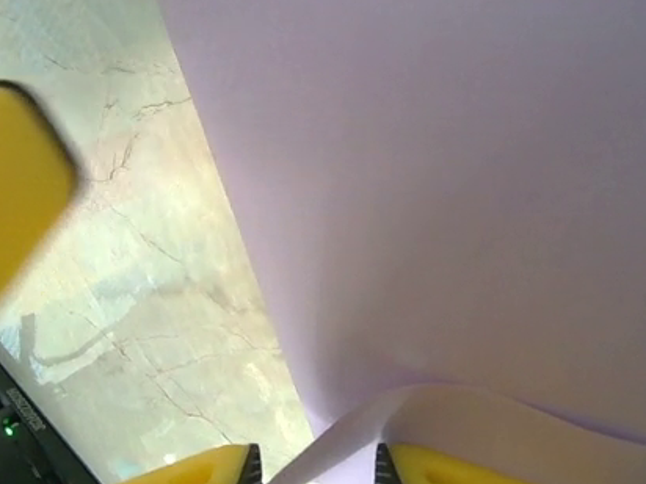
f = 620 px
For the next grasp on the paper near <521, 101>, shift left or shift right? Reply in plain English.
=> Confirmed: right.
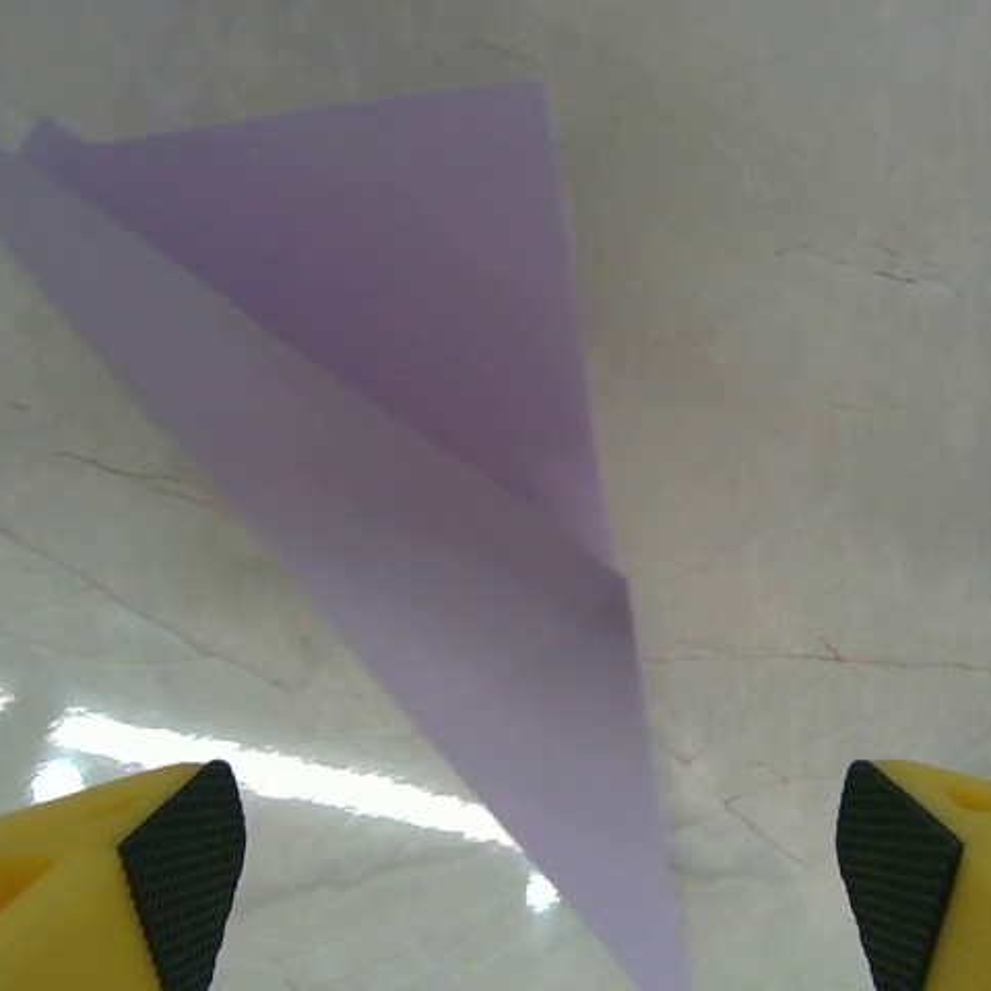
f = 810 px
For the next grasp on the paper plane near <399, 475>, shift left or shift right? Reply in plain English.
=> Confirmed: left.
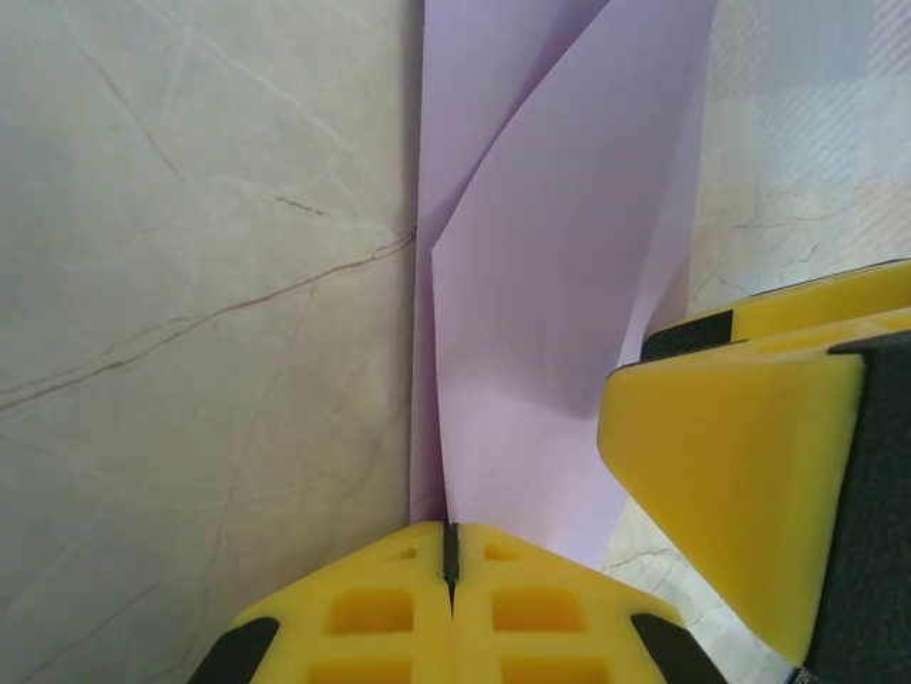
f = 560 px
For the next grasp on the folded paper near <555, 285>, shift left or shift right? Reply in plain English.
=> Confirmed: right.
